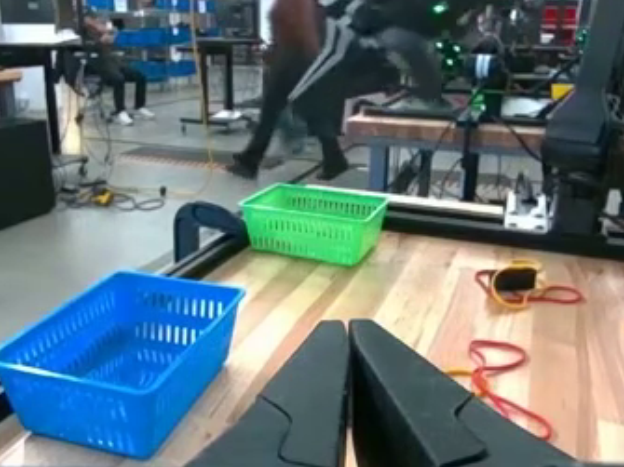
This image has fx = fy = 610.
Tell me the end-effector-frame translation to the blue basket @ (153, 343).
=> 12.4 centimetres to the left, then 17.9 centimetres down, then 32.4 centimetres forward.
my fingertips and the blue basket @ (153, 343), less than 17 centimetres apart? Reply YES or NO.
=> NO.
